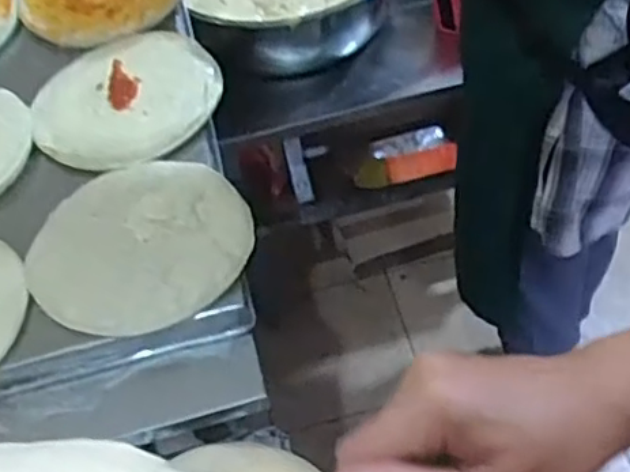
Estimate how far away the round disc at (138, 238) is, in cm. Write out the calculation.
Edge pixels: (28, 250), (253, 248)
True span ≈ 20.6 cm
Span in the image = sqrt((253 - 28)^2 + (250 - 248)^2) = 225 px
Focal length ≈ 780 px
Depth = focal length * true span / span in the image = 780 * 20.6 / 225 = 71.4 cm
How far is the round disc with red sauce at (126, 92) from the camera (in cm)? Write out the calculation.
Edge pixels: (32, 136), (221, 73)
True span ≈ 21.2 cm
Span in the image = sqrt((221 - 32)^2 + (136 - 73)^2) = 199 px
Depth = focal length * true span / span in the image = 780 * 21.2 / 199 = 83.1 cm
